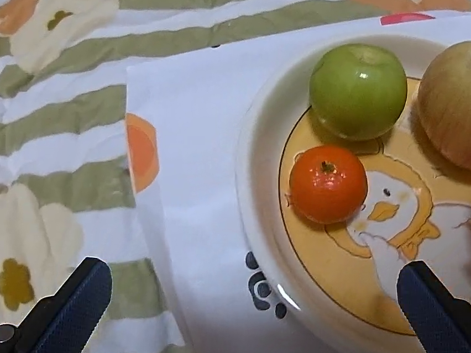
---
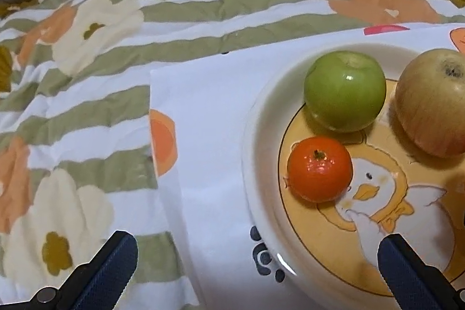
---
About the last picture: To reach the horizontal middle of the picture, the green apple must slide left.
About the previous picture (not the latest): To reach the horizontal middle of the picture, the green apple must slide left.
